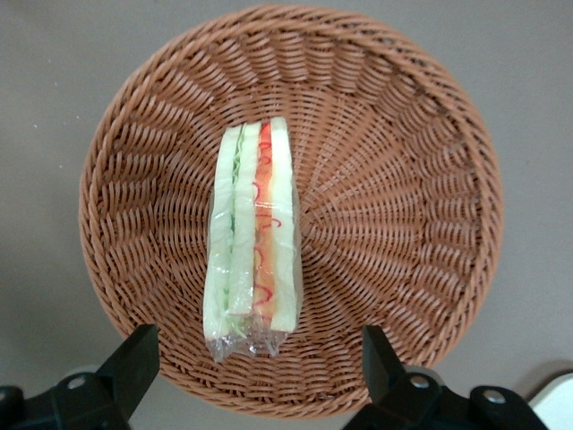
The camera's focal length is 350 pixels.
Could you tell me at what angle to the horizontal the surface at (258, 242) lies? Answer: 37 deg
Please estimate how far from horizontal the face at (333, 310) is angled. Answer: 4 deg
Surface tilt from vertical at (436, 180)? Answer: 26 deg
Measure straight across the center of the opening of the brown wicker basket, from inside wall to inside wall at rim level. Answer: 27.3 centimetres
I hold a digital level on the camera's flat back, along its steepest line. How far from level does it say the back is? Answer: 10 deg
